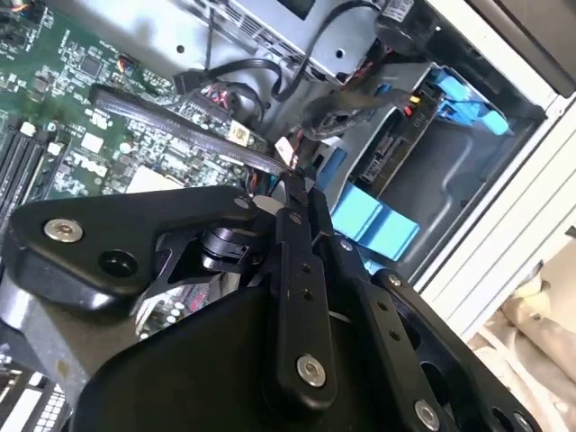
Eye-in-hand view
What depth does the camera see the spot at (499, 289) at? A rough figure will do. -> 18 inches or so.
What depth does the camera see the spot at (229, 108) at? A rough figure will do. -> 11 inches or so.
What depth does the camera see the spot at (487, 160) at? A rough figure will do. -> 8 inches or so.
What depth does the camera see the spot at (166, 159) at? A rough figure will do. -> 12 inches or so.
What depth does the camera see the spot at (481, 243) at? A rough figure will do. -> 17 inches or so.
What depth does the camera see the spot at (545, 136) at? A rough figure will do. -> 7 inches or so.
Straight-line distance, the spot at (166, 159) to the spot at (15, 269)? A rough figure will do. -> It comes to 10 inches.
